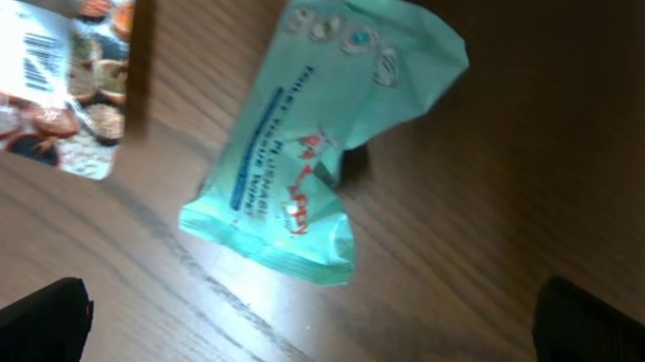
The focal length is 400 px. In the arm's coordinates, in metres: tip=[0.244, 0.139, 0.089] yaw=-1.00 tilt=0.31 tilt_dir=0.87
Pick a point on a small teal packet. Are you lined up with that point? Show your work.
Small teal packet: pixel (366, 57)
Where the gripper would land: (288, 234)
Gap right in the image ≈ 0.025 m
Gap up in the image ≈ 0.063 m
Image right, in the arm's axes = (cos(yaw), sin(yaw)) = (cos(-1.00), sin(-1.00)) = (0.540, -0.841)
Image up, in the arm's axes = (-sin(yaw), cos(yaw)) = (0.841, 0.540)
Move = gap right × image right + gap up × image up = 0.025 × (0.540, -0.841) + 0.063 × (0.841, 0.540) = (0.066, 0.013) m
Goal = tip + move = (0.244, 0.139) + (0.066, 0.013) = (0.310, 0.152) m
Distance to move = √(0.066² + 0.013²) = 0.067 m
Lined up (within 0.02 m)? 0.067 ≥ 0.02, so no
